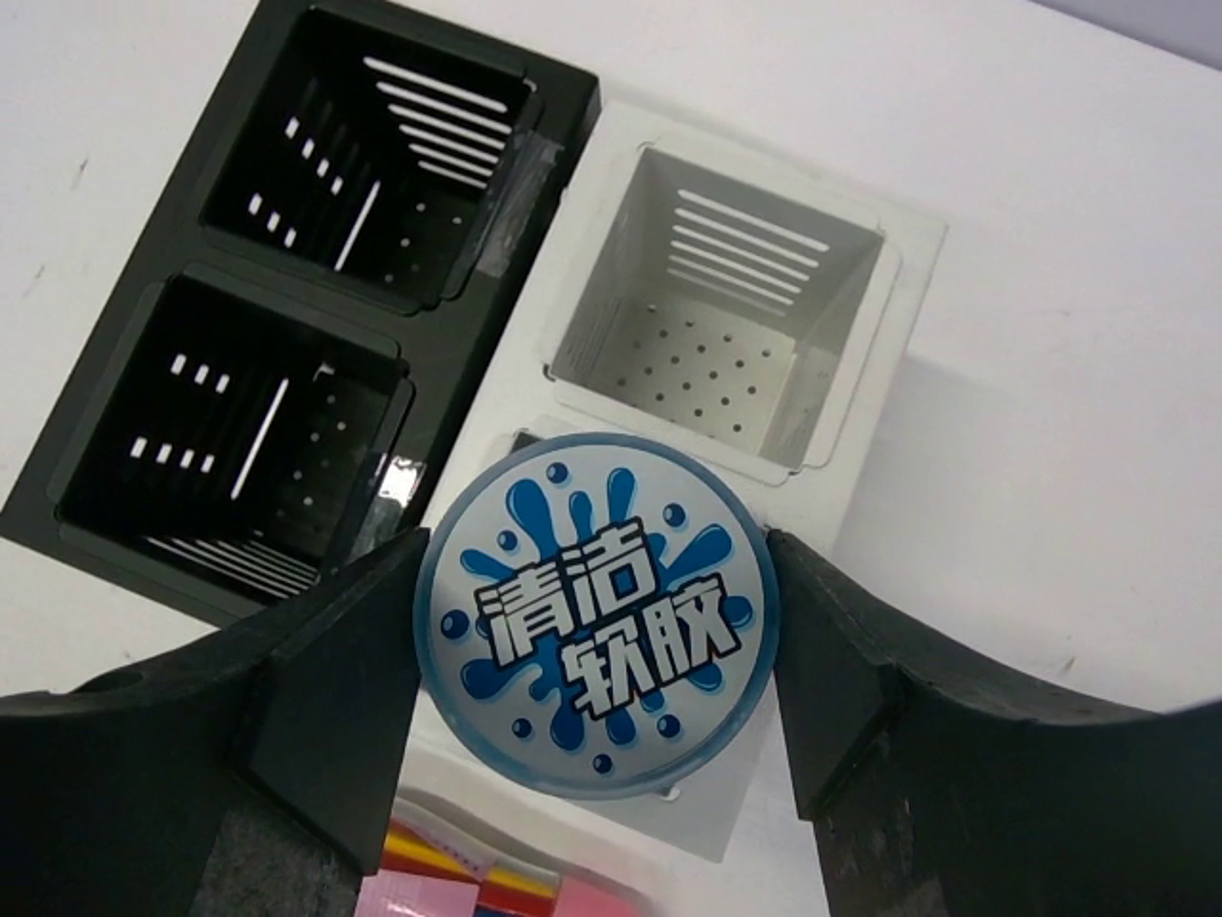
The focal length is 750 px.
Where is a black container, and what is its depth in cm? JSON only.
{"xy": [256, 419], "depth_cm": 29.1}
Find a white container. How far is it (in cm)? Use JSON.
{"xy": [718, 304], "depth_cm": 31.3}
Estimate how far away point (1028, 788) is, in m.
0.051
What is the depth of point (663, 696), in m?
0.127
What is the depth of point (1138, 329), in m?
0.342
